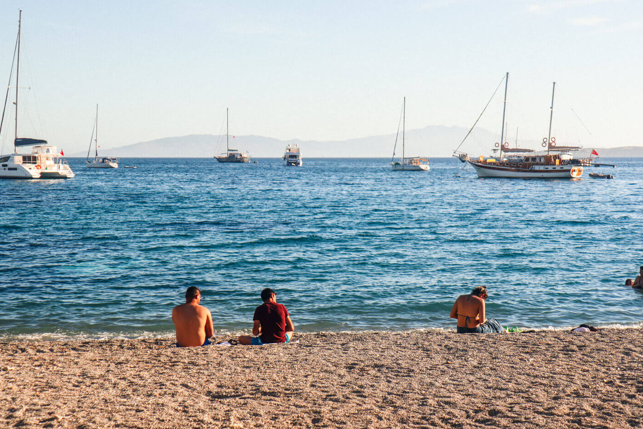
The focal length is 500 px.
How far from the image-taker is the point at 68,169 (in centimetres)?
6582

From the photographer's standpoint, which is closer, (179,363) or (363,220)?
(179,363)

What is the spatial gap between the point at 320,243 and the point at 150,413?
17.9 metres

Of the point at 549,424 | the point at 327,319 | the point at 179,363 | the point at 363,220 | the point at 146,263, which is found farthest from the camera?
the point at 363,220

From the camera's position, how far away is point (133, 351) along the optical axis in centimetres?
893

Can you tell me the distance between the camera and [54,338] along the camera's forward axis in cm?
1072

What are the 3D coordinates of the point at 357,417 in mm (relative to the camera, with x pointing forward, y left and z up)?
(5777, -407, -2309)

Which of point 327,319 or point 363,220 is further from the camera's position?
point 363,220

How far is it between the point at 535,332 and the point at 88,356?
8423 millimetres

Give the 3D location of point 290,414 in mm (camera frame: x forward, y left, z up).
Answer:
(5850, 357, -2307)

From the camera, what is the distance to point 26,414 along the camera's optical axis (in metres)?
5.79

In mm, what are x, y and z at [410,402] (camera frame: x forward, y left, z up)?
(6274, -1095, -2313)

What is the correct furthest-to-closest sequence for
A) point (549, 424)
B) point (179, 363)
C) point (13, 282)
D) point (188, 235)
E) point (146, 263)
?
point (188, 235), point (146, 263), point (13, 282), point (179, 363), point (549, 424)

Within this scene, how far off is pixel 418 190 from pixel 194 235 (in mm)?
41224

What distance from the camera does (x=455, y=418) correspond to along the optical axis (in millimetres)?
5745

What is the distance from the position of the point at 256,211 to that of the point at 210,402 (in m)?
30.3

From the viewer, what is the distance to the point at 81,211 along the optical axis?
3438 centimetres

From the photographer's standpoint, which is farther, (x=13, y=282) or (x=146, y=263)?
(x=146, y=263)

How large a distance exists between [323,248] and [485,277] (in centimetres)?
763

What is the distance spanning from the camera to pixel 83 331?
36.7ft

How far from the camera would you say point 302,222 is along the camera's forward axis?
30.9 m

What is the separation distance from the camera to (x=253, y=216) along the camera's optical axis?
33.9 meters

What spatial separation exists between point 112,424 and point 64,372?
2583 millimetres
